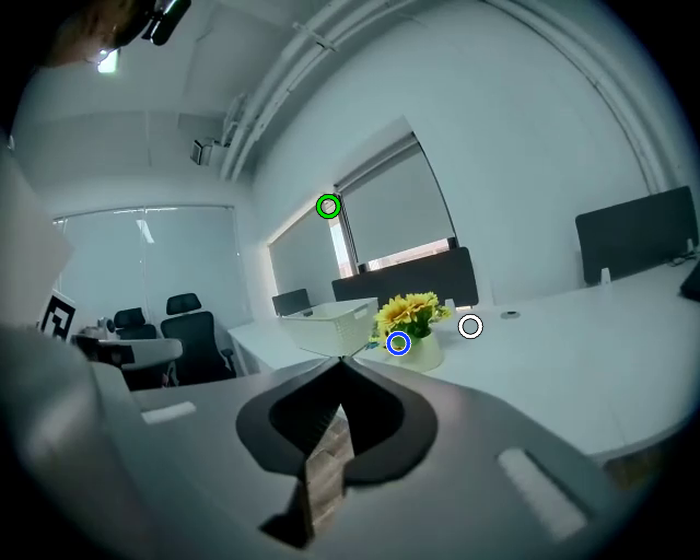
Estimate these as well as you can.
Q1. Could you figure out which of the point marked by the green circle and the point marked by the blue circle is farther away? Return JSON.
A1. {"estimate": "point marked by the green circle"}

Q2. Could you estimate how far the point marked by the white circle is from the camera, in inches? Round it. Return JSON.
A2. {"estimate_in": 18}

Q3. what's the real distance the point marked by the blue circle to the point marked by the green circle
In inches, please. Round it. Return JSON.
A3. {"estimate_in": 51}

